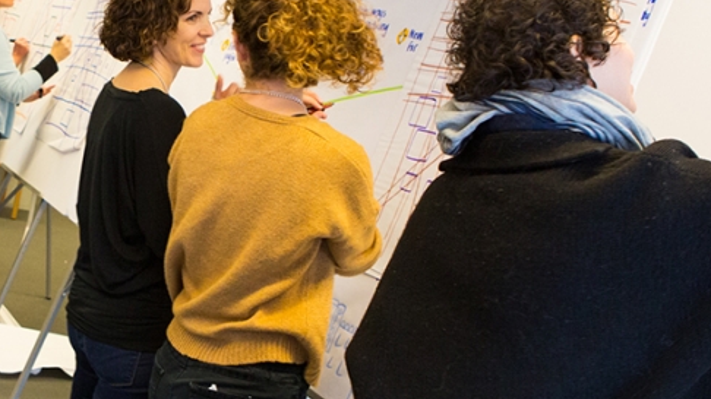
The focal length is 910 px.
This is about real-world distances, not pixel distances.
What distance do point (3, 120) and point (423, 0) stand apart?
185 cm

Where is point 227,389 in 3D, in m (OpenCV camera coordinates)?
(-0.19, 0.28, 1.35)

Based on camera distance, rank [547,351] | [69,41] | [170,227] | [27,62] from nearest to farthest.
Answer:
1. [547,351]
2. [170,227]
3. [69,41]
4. [27,62]

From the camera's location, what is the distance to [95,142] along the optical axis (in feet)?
5.54

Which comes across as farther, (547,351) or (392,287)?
(392,287)

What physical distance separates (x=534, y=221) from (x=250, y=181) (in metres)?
0.54

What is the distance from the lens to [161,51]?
5.86 feet

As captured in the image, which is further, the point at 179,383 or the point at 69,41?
the point at 69,41

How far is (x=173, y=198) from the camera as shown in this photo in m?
1.51

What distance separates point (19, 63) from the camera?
12.4 feet

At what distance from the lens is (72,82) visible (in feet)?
10.6

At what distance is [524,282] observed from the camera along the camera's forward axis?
0.87 m

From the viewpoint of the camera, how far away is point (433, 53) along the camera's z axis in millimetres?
1752

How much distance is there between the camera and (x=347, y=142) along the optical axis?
132 cm

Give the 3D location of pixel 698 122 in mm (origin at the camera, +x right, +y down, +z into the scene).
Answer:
(513, -116, 1357)

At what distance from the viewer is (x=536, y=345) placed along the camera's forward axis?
0.87 meters

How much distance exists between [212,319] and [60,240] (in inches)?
189

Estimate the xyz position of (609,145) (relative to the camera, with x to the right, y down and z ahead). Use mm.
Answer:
(248, -53, 887)

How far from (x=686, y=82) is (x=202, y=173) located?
29.6 inches

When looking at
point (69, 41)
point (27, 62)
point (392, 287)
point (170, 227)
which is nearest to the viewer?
point (392, 287)

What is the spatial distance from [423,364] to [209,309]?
1.62 ft

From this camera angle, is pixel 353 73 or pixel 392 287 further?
pixel 353 73

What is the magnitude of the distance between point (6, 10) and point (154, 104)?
126 inches
